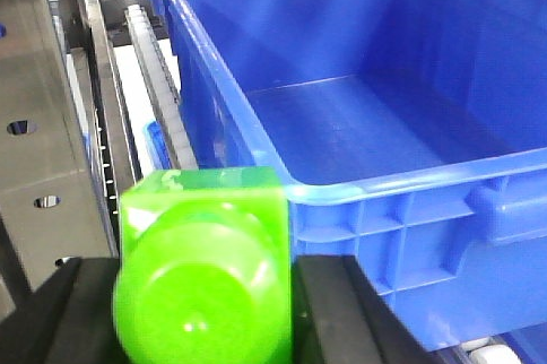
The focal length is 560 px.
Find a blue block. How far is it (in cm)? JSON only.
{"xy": [399, 79], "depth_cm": 69.9}
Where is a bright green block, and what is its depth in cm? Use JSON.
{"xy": [203, 284], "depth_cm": 8.6}
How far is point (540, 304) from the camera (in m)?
0.372
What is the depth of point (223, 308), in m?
0.087
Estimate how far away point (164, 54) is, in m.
0.895
